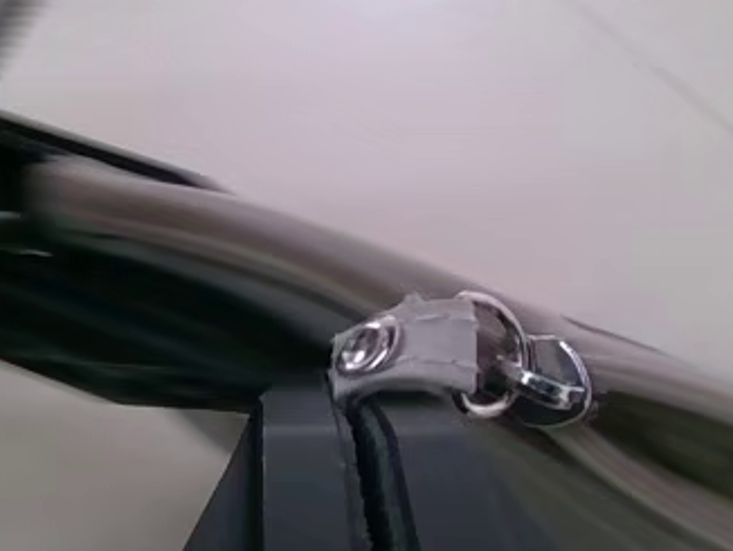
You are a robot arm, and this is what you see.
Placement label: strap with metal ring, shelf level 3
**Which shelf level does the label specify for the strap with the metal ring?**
The label specifies shelf level 3.

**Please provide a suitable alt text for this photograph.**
A close view of a short grey strap with metal hardware in front of a blurred, shiny curved surface and a pale background.

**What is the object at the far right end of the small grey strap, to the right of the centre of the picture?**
It is a shiny metal piece that resembles a zipper slider or a small clasp.

**Distance between the point near (453, 354) and the point at (315, 257) please
Report lengths in inches. Leave out the unit.**
1.0

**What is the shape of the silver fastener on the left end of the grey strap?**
The fastener is round.

